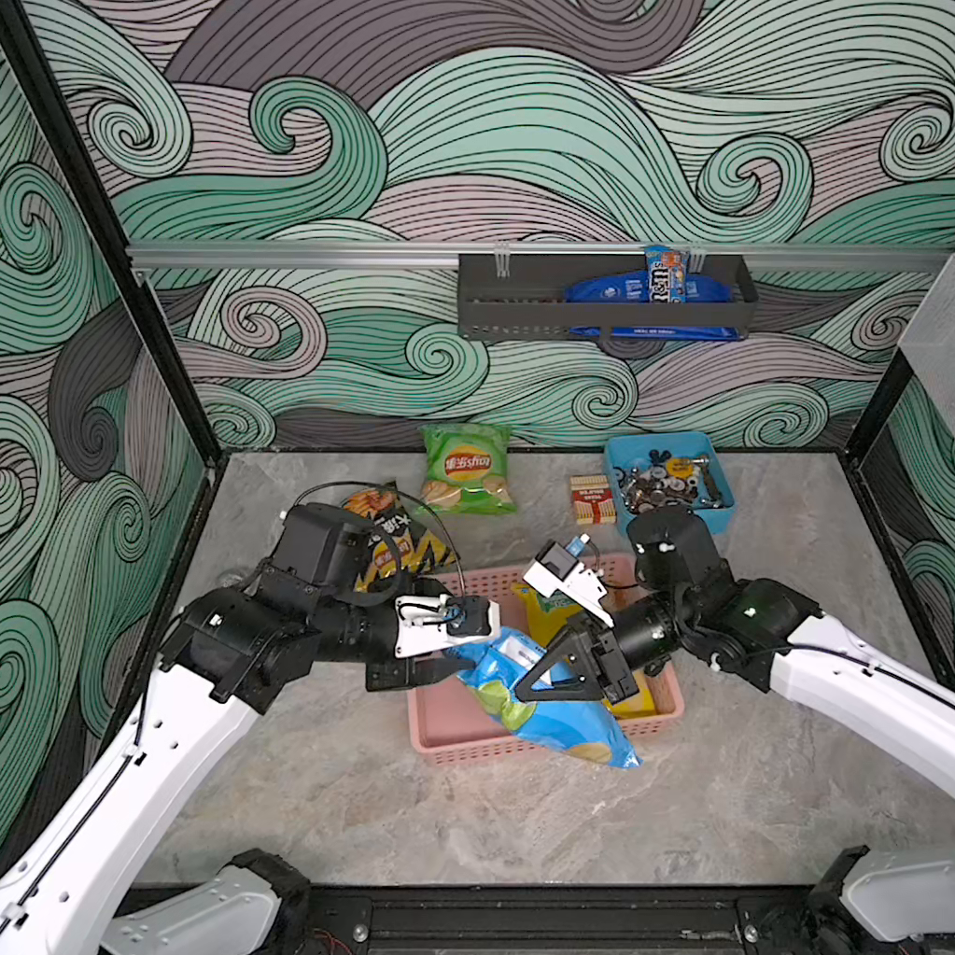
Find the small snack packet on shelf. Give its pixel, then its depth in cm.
(667, 265), 92.4 cm
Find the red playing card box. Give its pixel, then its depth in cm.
(594, 504), 113.5 cm
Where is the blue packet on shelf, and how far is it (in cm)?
(619, 287), 94.9 cm
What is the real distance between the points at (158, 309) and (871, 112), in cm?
103.0
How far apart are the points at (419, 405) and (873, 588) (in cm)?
79.8
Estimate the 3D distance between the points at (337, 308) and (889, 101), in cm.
79.0
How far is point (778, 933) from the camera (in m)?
0.739
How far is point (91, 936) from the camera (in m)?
0.398
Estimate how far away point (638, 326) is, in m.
0.910
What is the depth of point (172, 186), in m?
0.905
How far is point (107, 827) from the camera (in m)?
0.401
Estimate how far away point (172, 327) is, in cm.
107.6
